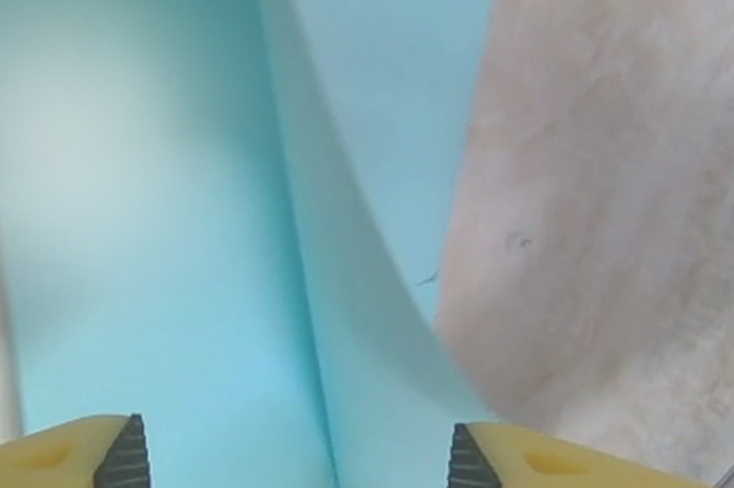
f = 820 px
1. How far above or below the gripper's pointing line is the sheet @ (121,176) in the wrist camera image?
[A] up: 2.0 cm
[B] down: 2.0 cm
A
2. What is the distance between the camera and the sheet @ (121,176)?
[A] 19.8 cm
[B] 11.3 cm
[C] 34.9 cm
B
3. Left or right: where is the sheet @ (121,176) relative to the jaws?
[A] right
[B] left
B
